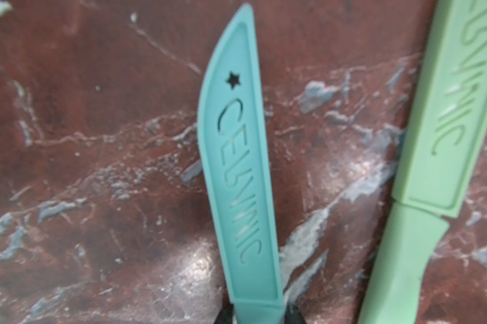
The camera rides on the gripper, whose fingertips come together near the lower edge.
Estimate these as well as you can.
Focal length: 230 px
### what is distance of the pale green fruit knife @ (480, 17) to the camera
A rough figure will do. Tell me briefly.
6 cm.

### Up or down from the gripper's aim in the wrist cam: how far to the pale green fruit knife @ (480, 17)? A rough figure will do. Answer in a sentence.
You need 10 cm up.

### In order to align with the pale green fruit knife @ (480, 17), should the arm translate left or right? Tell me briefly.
Should be right.

